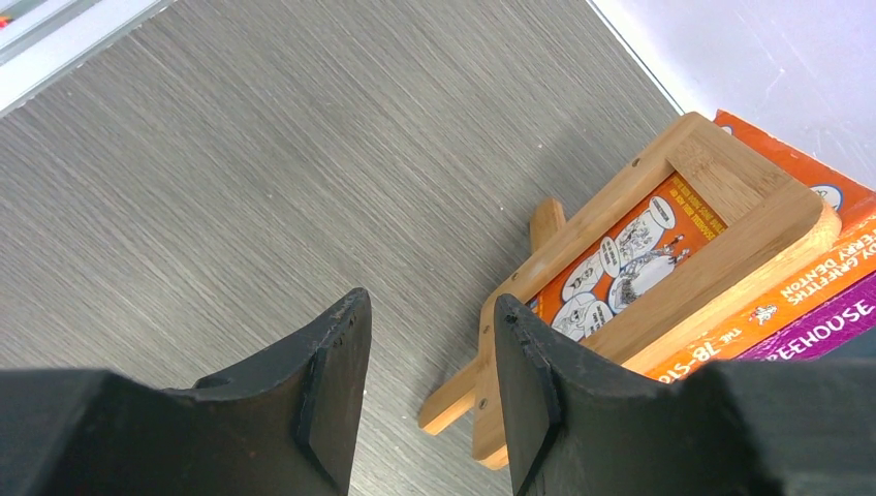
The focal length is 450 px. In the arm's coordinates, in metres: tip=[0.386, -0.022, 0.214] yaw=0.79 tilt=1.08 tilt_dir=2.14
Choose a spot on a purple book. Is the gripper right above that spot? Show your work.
Purple book: pixel (841, 319)
Where the gripper would land: (335, 315)
Error right in the image: about 0.158 m
Error up in the image: about -0.006 m
Image right, in the arm's axes = (cos(yaw), sin(yaw)) = (cos(0.79), sin(0.79)) = (0.704, 0.710)
Image up, in the arm's axes = (-sin(yaw), cos(yaw)) = (-0.710, 0.704)
Move = error right * image right + error up * image up = 0.158 * (0.704, 0.710) + (-0.006) * (-0.710, 0.704) = (0.115, 0.108) m
New position = tip + move = (0.386, -0.022) + (0.115, 0.108) = (0.501, 0.086) m
Length of the move = sqrt(0.115^2 + 0.108^2) = 0.158 m
Lined up (within 0.02 m)? 0.158 >= 0.02, so no
